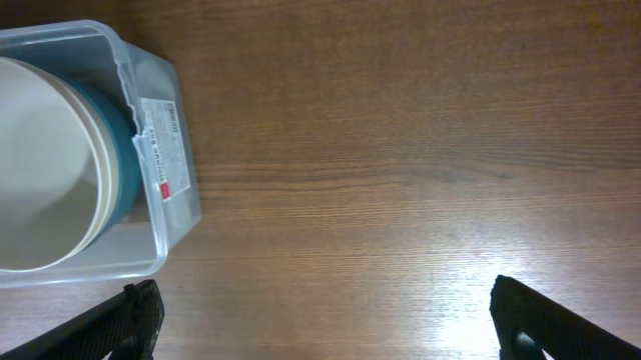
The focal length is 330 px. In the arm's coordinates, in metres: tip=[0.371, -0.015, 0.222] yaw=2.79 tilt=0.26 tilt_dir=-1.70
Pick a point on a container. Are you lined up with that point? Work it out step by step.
Container: at (76, 49)
Spot straight below the gripper: (332, 173)
Error right in the picture ≈ -0.199 m
Error up in the picture ≈ 0.105 m
Picture right, in the arm's axes = (cos(yaw), sin(yaw)) = (cos(2.79), sin(2.79)) = (-0.939, 0.344)
Picture up, in the arm's axes = (-sin(yaw), cos(yaw)) = (-0.344, -0.939)
Move = error right · picture right + error up · picture up = -0.199 · (-0.939, 0.344) + 0.105 · (-0.344, -0.939) = (0.151, -0.167) m
New position = tip + move = (0.371, -0.015) + (0.151, -0.167) = (0.522, -0.182) m
Length of the move = √(0.151² + (-0.167)²) = 0.225 m
Lined up (within 0.02 m)? 0.225 ≥ 0.02, so no
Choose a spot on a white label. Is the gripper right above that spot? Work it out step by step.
White label: at (161, 115)
Spot straight below the gripper: (332, 173)
Error right in the picture ≈ -0.139 m
Error up in the picture ≈ 0.054 m
Picture right, in the arm's axes = (cos(yaw), sin(yaw)) = (cos(2.79), sin(2.79)) = (-0.939, 0.344)
Picture up, in the arm's axes = (-sin(yaw), cos(yaw)) = (-0.344, -0.939)
Move = error right · picture right + error up · picture up = -0.139 · (-0.939, 0.344) + 0.054 · (-0.344, -0.939) = (0.112, -0.099) m
New position = tip + move = (0.371, -0.015) + (0.112, -0.099) = (0.483, -0.114) m
Length of the move = √(0.112² + (-0.099)²) = 0.149 m
Lined up (within 0.02 m)? 0.149 ≥ 0.02, so no
